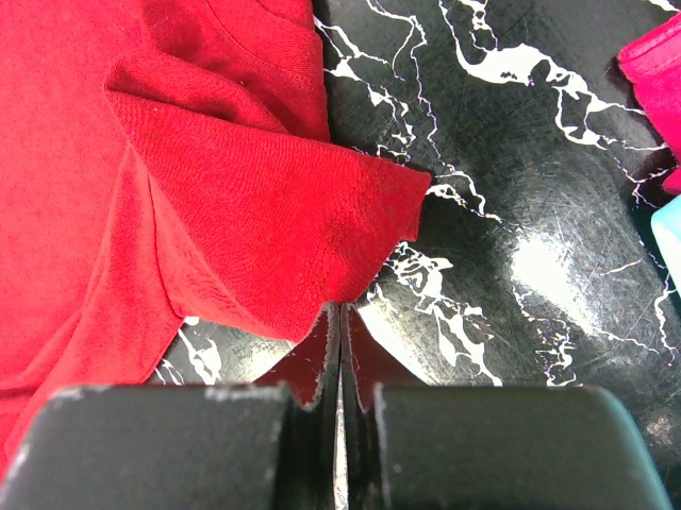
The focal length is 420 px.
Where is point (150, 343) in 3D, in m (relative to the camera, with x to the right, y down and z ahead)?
(-0.117, 0.051, 0.250)

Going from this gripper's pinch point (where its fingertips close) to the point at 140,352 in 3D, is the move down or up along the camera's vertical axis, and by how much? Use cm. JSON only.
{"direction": "down", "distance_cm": 3.7}

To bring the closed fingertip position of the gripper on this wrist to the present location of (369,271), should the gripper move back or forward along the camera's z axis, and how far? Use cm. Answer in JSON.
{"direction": "forward", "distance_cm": 2.5}

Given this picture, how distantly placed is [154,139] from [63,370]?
0.185 m

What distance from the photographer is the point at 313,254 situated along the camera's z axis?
0.171 meters

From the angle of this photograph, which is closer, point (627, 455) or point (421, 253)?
point (627, 455)

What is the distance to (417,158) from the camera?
18.7 centimetres

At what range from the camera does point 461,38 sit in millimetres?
172

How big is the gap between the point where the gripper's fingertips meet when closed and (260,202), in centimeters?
5.6

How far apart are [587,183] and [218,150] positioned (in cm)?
14.7

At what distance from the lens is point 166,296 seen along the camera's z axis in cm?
23.3

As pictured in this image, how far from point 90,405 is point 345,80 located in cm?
18.5

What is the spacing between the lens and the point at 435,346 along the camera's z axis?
0.201m

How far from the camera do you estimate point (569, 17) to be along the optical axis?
15.8 centimetres

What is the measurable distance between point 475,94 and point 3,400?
370 millimetres

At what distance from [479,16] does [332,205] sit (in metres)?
0.098

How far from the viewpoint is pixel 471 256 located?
18.7 centimetres

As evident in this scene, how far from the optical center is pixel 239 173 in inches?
6.38

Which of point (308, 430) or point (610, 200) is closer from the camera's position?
point (308, 430)

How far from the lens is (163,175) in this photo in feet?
0.522

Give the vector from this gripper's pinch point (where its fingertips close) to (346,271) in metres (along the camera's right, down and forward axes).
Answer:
(0.002, -0.014, 0.021)

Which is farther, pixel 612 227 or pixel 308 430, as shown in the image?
pixel 612 227

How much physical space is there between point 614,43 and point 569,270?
89 millimetres

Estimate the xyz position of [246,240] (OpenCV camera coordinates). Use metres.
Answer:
(-0.040, -0.008, 0.170)

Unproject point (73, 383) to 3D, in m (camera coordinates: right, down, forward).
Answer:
(-0.170, 0.078, 0.259)
